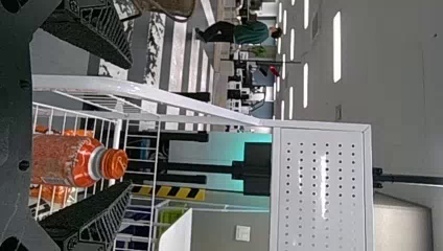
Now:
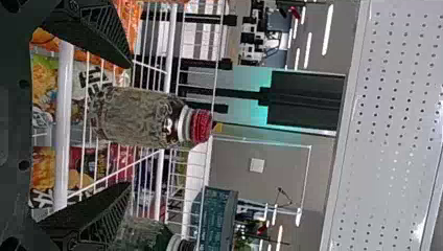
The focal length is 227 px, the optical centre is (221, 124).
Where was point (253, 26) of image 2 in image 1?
[238, 83]
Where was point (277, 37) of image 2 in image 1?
[262, 90]
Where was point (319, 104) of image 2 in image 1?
hidden
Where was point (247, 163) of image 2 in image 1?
[232, 232]
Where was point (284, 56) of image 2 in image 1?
[271, 108]
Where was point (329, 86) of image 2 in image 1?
hidden
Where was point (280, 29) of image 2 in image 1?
[264, 84]
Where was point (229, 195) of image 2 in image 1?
out of view
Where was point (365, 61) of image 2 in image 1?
[282, 186]
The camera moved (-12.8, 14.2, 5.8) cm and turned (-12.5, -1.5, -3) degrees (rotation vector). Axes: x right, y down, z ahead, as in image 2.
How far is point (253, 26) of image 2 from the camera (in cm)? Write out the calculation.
Same point in image 1: (238, 83)
Lens distortion: small
With the camera's turn undone = (238, 83) rotated by (12.5, 1.5, 3) degrees = (249, 30)
Shift in x = 249 - 253 = -4 px, too small to triangulate
Depth by eye ≈ 860.5 cm
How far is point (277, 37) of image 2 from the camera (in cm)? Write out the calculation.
Same point in image 1: (262, 90)
Lens distortion: small
With the camera's turn undone = (262, 90) rotated by (12.5, 1.5, 3) degrees = (274, 39)
Shift in x = 274 - 277 = -3 px, too small to triangulate
Depth by eye ≈ 855.1 cm
